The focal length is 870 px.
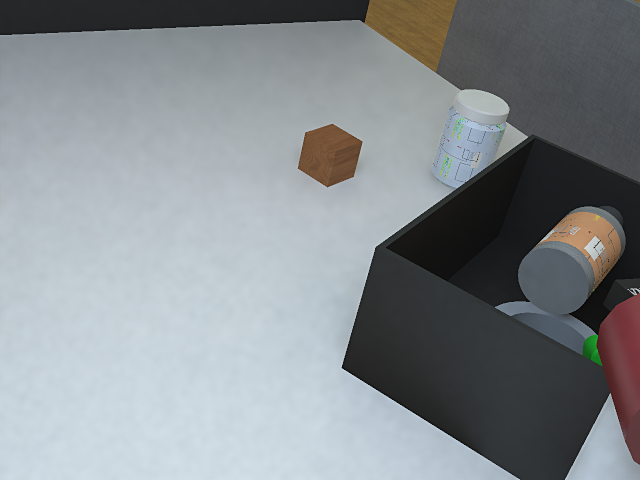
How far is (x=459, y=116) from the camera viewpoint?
0.946m

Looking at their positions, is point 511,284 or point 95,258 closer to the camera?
point 95,258

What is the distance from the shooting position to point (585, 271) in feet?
2.285

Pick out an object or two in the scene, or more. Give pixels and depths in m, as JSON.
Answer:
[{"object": "jar", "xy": [469, 137], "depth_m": 0.943}]

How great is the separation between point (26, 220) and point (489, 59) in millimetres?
935

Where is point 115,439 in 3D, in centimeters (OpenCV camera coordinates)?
(-14.0, 13.6, 59.5)

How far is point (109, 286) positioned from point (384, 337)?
237mm

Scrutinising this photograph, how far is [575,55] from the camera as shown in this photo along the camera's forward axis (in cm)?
133.2

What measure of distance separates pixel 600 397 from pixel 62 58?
0.774 metres

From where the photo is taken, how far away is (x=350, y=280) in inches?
31.55

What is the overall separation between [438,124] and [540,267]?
441mm

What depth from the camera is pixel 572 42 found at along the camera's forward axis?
52.45 inches

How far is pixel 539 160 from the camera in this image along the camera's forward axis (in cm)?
85.7

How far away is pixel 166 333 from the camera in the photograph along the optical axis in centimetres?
69.3

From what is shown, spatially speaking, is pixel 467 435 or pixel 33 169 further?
pixel 33 169

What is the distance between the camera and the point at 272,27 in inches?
50.83

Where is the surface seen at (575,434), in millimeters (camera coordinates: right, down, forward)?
(175, 133, 595)

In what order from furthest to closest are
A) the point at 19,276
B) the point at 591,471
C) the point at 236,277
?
1. the point at 236,277
2. the point at 19,276
3. the point at 591,471
